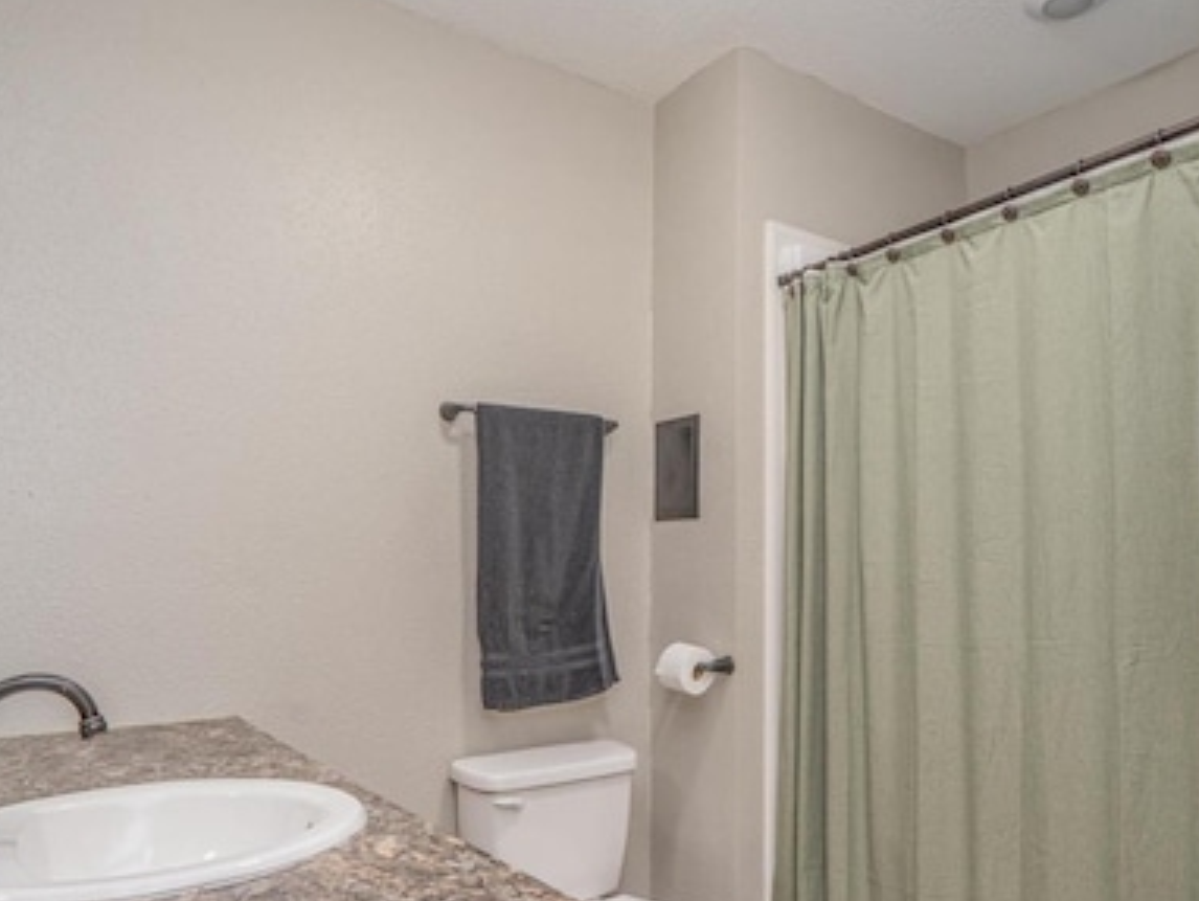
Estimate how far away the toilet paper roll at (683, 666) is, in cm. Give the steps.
Edges: (652, 676), (723, 676)
True size ≈ 17.1 cm
Size in pixels = 723 - 652 = 71 px
Focal length ≈ 880 px
Distance = focal length * true size / size in pixels = 880 * 17.1 / 71 = 211.9 cm
